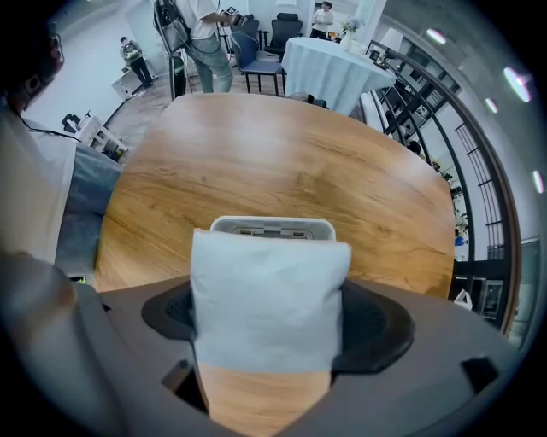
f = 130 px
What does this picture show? A fisheye view from a gripper holding a white, cloth-like item over a wooden table, with people, chairs and a cloth-covered table in the room beyond.
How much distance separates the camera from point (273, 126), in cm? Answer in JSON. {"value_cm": 24.0}
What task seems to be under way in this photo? Picking up or placing a white, cloth-like item
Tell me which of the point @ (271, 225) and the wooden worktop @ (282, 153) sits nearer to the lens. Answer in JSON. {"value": "point @ (271, 225)"}
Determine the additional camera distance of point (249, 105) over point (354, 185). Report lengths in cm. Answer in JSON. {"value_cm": 4.7}
